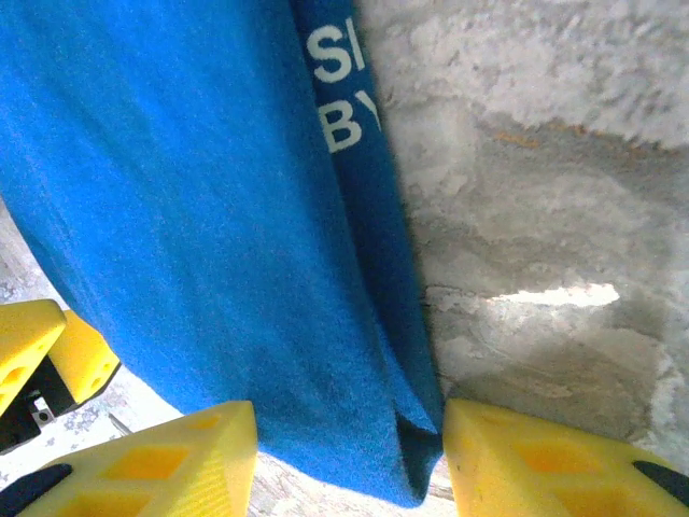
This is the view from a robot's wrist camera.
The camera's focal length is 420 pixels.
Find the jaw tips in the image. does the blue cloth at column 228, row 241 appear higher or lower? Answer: The blue cloth at column 228, row 241 is higher in the image.
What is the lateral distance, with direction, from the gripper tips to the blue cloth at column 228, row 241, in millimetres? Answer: Around 26 mm to the left.
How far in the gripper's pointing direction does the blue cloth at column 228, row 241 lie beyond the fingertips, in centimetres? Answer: 1.4 cm or so.
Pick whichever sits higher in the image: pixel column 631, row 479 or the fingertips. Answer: The fingertips are higher in the image.
